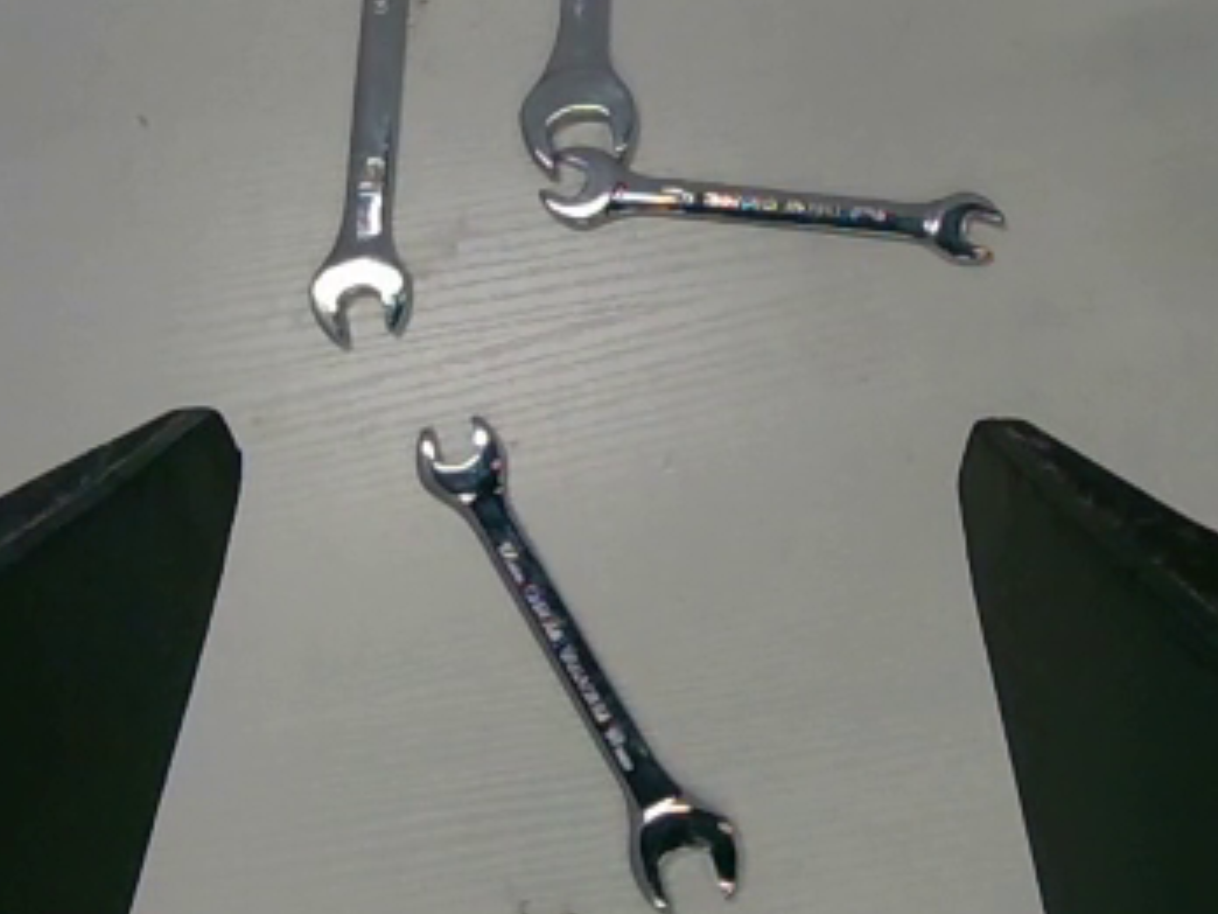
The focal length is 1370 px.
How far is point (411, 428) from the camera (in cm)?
39.8
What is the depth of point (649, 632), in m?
0.379
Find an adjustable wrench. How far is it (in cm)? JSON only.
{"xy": [575, 92], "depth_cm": 42.0}
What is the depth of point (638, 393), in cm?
39.6
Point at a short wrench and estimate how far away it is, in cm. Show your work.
Pixel: (670, 824)
Endpoints: (472, 457), (682, 848)
Apparent size = sqrt((682 - 472)^2 + (848 - 457)^2) = 444 px
Actual size: about 12.1 cm
Distance = focal length * actual size / apparent size = 1370 * 12.1 / 444 = 37.3 cm
